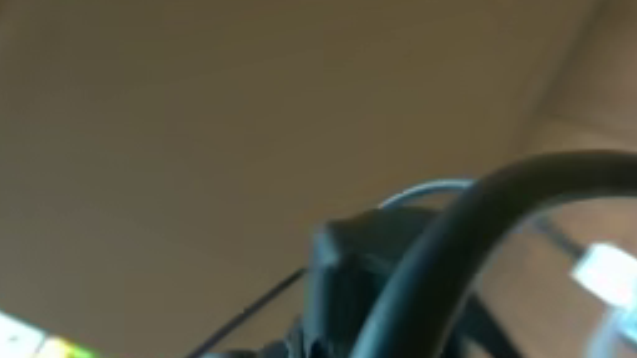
- real distance the spot at pixel (526,43) to the spot at pixel (635,215) (centimeters): 27.8
- camera depth of the spot at pixel (155,31) (centimeters): 88.3
- closest between the spot at pixel (635,215) and the spot at pixel (526,43): spot at pixel (635,215)
- the spot at pixel (128,125) camera distance (centimeters): 91.2
- 3D dist the spot at pixel (319,147) to the spot at pixel (155,31) (centimeters): 23.2
- depth to the spot at pixel (319,147) (centimeters): 95.0
- the spot at pixel (48,284) range from camera (centimeters): 96.0
